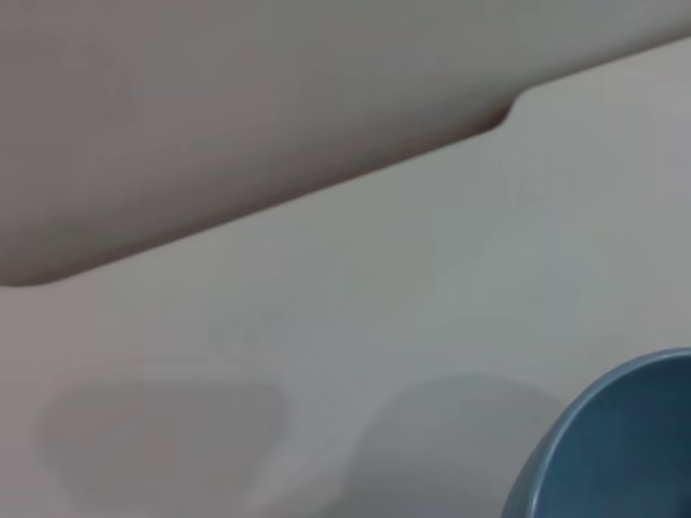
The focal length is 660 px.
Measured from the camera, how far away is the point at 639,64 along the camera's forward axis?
0.536m

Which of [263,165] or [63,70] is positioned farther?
[263,165]

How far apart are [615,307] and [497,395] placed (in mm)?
101

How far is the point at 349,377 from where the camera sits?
0.326 m

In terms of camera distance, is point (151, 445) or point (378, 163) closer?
point (151, 445)

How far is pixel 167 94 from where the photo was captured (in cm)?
33.3

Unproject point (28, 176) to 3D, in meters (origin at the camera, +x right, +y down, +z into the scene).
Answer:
(-0.155, -0.043, 0.333)

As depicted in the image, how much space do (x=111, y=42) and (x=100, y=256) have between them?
157mm

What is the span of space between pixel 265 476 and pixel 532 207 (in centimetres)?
23.9

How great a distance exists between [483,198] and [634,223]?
0.324ft

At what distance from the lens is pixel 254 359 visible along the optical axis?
324 millimetres

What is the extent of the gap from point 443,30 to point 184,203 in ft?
0.625

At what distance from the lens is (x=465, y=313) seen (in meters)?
0.361

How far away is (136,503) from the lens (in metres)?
0.276

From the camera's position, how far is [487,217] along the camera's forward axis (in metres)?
0.407

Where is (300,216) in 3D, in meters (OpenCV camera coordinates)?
(-0.022, -0.027, 0.385)

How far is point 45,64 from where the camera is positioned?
0.287 m

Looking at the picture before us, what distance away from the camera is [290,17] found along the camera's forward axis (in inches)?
13.08

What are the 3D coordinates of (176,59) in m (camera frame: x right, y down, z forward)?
(-0.078, -0.097, 0.318)

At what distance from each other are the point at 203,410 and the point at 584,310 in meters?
0.217

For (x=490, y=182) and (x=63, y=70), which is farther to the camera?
(x=490, y=182)
